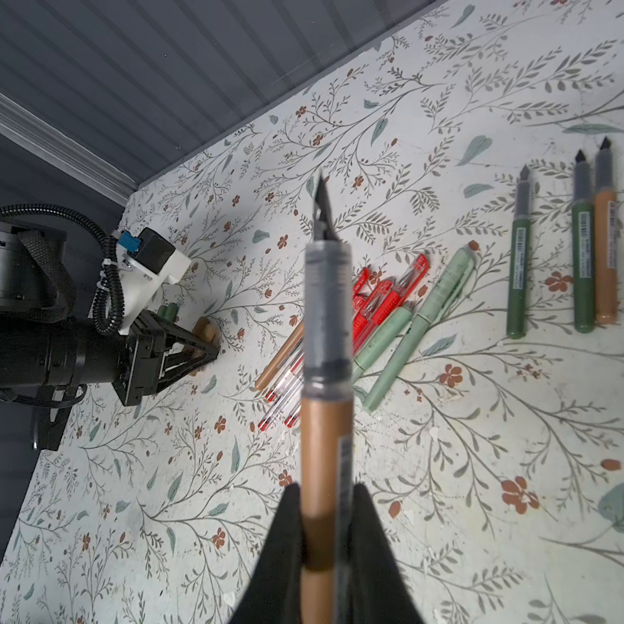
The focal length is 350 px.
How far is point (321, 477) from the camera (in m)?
0.07
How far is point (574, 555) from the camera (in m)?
0.18
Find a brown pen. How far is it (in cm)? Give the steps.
Position in the image: (320, 503)
Endpoints: (301, 399), (353, 400)
Span in the image = √((353 - 301)² + (400 - 399)²) = 52 px
Physical span ≈ 1.1 cm
Depth = focal length × physical span / span in the image = 350 × 1.1 / 52 = 7.4 cm
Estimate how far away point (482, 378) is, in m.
0.24
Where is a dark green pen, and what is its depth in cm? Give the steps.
Position in the image: (521, 217)
Endpoints: (515, 338), (522, 169)
Span in the image = √((522 - 515)² + (338 - 169)²) = 169 px
Physical span ≈ 12.1 cm
Depth = focal length × physical span / span in the image = 350 × 12.1 / 169 = 25.1 cm
